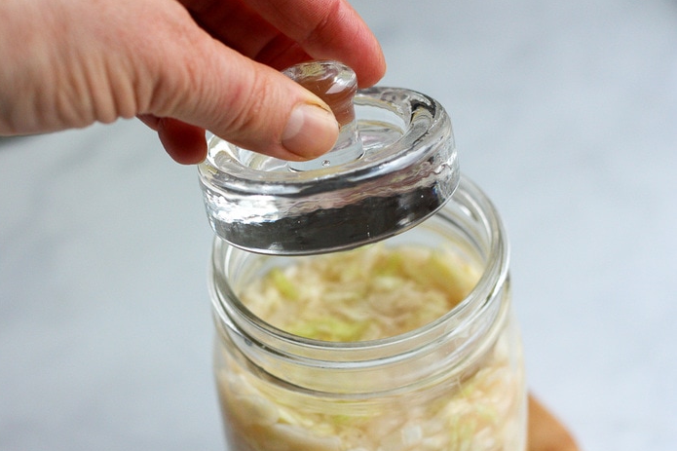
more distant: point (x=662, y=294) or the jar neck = point (x=662, y=294)
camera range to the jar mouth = 35 centimeters
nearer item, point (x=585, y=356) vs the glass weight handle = the glass weight handle
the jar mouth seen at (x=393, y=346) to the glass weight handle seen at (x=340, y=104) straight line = 7 centimeters
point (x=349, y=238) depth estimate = 33 centimeters
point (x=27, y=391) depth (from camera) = 52 centimeters
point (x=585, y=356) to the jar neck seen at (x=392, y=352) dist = 18 centimeters
